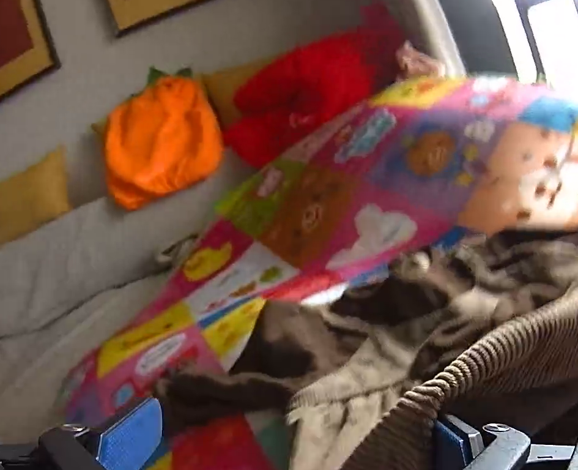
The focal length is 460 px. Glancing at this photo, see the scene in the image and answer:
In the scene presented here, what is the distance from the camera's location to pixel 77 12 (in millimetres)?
1364

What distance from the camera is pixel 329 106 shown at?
1.108 meters

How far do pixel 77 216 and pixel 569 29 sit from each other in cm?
306.6

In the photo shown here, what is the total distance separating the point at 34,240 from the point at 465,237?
1.281 meters

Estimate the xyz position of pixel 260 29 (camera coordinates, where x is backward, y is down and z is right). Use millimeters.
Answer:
(-1445, -698, -94)

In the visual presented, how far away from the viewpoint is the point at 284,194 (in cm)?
94.3

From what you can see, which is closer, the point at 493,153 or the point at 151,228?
the point at 493,153

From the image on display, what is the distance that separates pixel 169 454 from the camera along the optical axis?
1.332 ft

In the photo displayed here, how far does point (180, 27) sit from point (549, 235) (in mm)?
1362

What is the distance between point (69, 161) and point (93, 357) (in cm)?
91.6

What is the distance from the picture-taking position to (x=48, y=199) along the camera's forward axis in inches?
54.62

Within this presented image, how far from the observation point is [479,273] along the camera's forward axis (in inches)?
16.23

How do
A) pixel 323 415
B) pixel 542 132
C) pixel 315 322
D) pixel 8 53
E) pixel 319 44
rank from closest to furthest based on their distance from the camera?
pixel 323 415, pixel 315 322, pixel 542 132, pixel 319 44, pixel 8 53

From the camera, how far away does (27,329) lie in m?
1.270

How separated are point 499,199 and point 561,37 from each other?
9.282 feet

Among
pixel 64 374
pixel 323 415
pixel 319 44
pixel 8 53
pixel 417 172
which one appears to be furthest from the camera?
pixel 8 53

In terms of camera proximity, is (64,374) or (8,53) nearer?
(64,374)

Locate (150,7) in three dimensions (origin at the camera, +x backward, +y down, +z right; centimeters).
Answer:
(-138.4, -79.2, -46.2)

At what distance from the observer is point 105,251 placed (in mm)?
1283

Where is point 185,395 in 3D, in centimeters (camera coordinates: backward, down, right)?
(-44.1, 16.2, -10.7)

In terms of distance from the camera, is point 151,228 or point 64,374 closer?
point 64,374

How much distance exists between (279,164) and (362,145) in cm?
26.7

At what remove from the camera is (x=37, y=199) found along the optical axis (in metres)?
1.385
